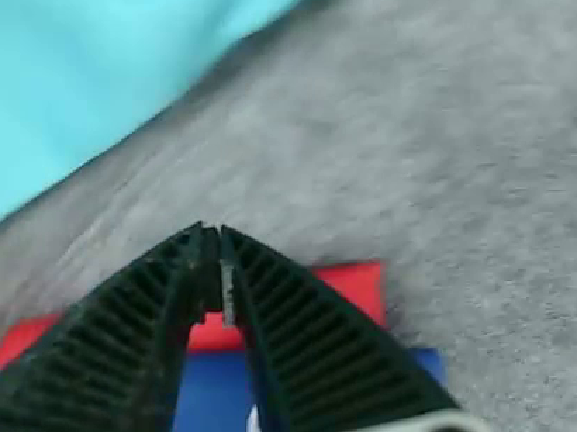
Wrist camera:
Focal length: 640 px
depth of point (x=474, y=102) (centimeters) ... 19
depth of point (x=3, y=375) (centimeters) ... 9
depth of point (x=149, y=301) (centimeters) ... 11
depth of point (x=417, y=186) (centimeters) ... 20
